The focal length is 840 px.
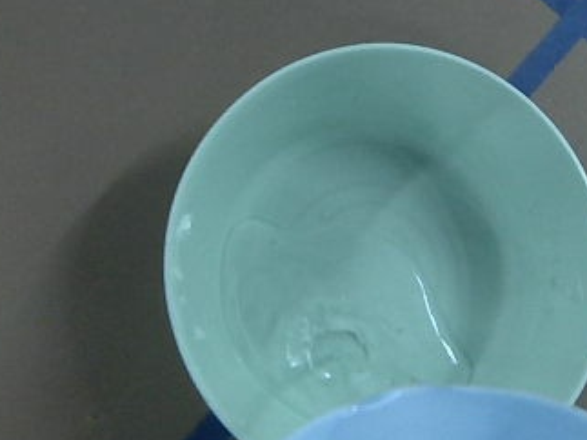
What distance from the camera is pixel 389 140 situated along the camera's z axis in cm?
26.5

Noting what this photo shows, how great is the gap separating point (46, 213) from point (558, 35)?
181mm

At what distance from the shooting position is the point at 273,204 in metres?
0.264

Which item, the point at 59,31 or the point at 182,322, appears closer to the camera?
the point at 182,322

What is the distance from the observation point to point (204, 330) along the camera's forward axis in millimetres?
240

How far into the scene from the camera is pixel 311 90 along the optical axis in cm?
24.1

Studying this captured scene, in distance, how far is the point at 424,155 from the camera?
0.874 ft

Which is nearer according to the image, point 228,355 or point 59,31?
point 228,355

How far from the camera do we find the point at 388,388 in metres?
0.261

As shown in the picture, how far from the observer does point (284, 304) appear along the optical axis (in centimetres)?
26.2

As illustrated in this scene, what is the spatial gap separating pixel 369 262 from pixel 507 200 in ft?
0.156

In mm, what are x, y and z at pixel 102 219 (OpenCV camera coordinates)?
(-58, -1, 267)

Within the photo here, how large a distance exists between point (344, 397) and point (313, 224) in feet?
0.175

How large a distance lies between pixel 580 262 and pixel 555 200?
20 mm

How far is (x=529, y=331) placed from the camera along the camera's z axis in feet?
0.825

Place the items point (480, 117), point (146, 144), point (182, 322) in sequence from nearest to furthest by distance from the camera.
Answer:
point (182, 322) → point (480, 117) → point (146, 144)

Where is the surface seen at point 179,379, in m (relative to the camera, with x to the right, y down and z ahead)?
(-0.034, 0.047, 0.261)

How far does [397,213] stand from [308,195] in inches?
1.15

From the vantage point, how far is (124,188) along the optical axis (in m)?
0.269

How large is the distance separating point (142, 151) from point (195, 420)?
8.4 centimetres

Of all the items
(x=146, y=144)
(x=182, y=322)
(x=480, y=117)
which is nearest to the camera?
(x=182, y=322)

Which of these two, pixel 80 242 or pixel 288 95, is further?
pixel 80 242

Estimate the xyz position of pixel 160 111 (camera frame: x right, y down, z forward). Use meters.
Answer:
(-0.042, -0.035, 0.273)
